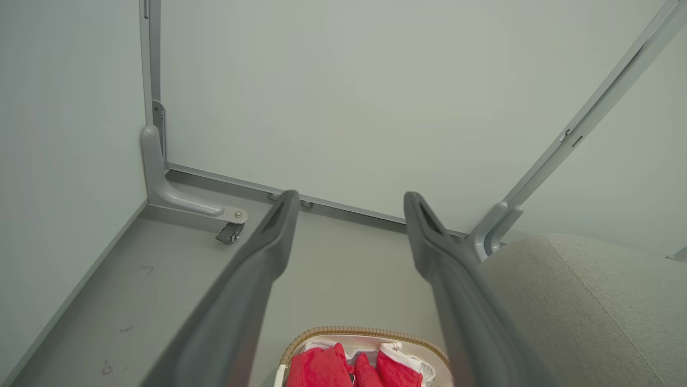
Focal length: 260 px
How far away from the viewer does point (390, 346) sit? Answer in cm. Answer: 42.8 cm
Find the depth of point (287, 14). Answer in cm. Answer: 48.1 cm
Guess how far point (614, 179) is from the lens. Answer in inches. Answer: 30.8 in
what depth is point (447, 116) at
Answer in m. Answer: 0.628 m
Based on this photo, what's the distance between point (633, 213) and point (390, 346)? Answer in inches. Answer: 42.2 in
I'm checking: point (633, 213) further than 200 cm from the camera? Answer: no
